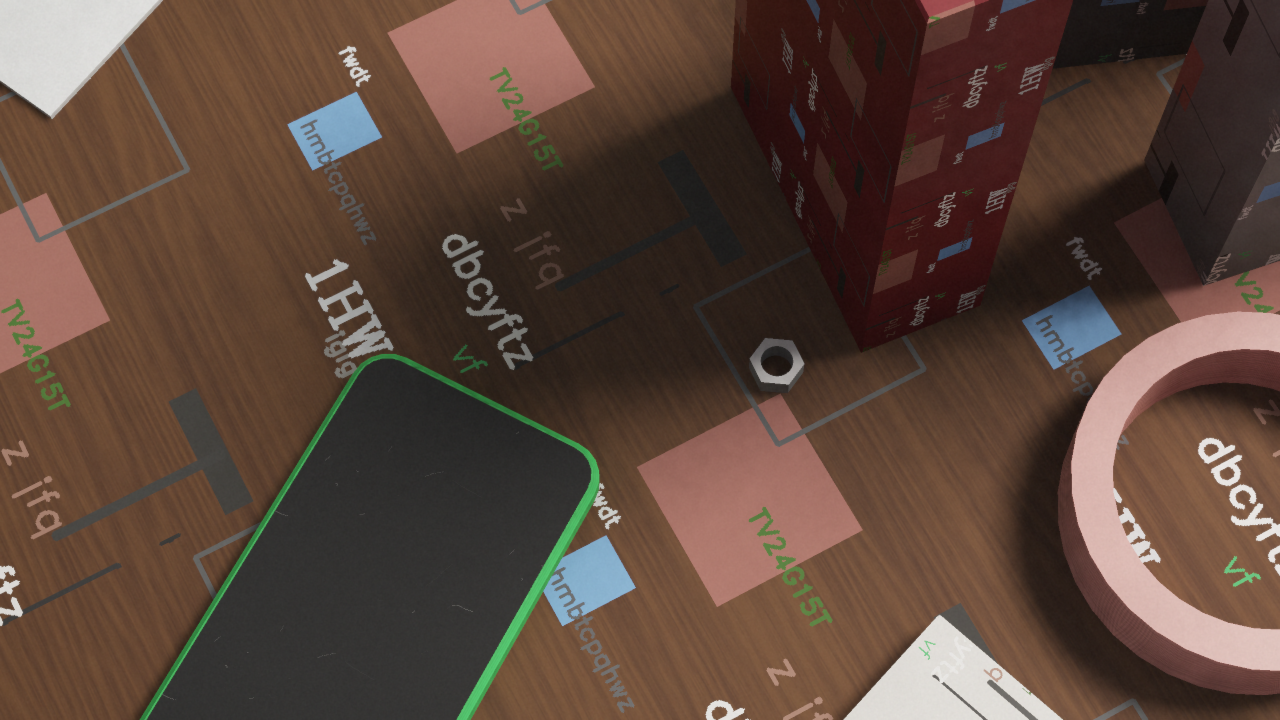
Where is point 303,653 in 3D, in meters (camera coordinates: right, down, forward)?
(-0.086, 0.075, 0.641)

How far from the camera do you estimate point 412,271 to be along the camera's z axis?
0.69 m

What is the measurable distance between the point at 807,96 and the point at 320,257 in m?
0.15

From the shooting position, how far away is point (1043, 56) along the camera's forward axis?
0.55 metres

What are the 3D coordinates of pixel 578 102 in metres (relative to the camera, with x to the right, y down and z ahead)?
(-0.017, -0.073, 0.710)

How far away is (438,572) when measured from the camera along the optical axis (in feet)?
2.13

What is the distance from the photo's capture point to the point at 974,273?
0.66 metres

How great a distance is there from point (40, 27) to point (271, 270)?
10.3 centimetres

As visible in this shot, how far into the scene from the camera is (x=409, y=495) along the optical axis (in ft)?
2.16

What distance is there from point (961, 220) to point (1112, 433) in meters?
0.07

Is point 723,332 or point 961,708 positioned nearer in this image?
point 961,708

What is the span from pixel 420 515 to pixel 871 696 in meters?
0.13

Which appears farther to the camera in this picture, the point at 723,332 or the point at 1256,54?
the point at 723,332

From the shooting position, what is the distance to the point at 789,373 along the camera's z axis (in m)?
0.67

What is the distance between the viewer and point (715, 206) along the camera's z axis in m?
0.70

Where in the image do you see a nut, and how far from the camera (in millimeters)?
(776, 350), 677 millimeters

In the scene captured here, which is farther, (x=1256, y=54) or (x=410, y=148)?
(x=410, y=148)

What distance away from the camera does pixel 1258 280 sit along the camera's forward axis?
2.256 feet
